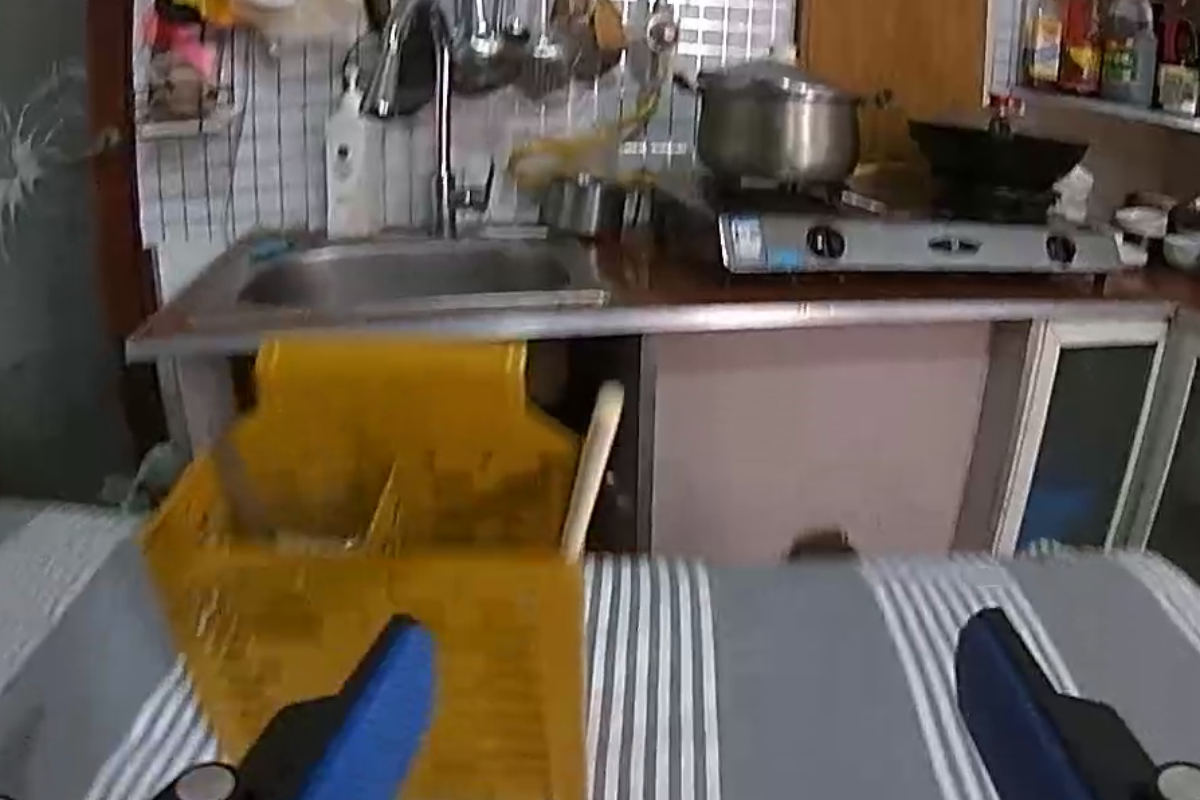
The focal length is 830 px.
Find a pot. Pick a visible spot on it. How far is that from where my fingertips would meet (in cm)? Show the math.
Where the fingertips would meet: at (699, 624), depth ≈ 12.9 cm
Pot: at (767, 122), depth ≈ 111.8 cm
Ahead = object depth − fingertip depth = 111.8 − 12.9 = 98.9 cm
Right of the fingertips ≈ 10.4 cm
Down from the fingertips ≈ -42.1 cm
Distance = √(ahead² + right² + down²) = √(98.9² + 10.4² + (-42.1)²) = 108.0 cm
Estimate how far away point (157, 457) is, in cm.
123.3
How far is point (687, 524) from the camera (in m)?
1.157
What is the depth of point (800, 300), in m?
1.027
